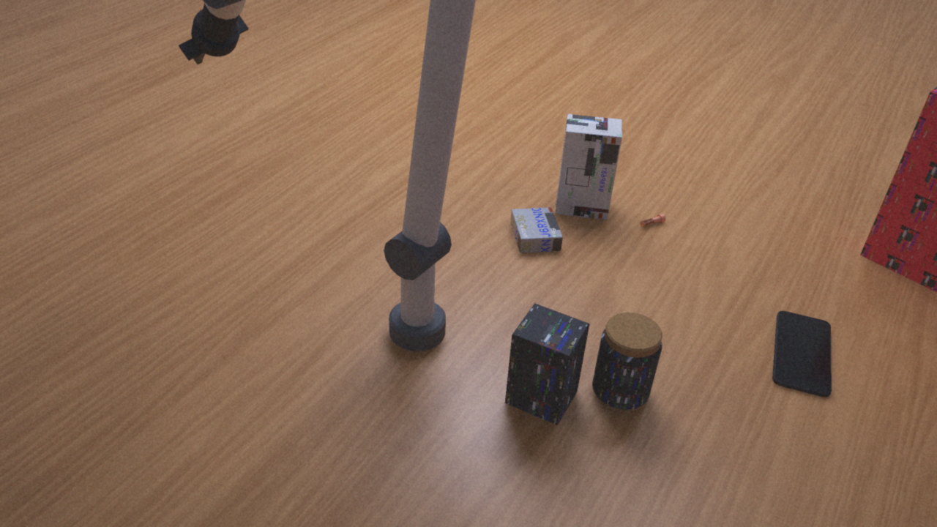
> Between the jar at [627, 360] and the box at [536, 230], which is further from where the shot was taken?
the box
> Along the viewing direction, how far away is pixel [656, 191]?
150.6 cm
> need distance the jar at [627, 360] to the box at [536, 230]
37.3 cm
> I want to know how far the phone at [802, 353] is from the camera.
117.5 cm
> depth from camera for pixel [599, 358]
107.1 cm
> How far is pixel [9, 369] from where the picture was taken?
109.6 cm
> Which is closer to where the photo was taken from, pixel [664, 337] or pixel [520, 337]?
pixel [520, 337]
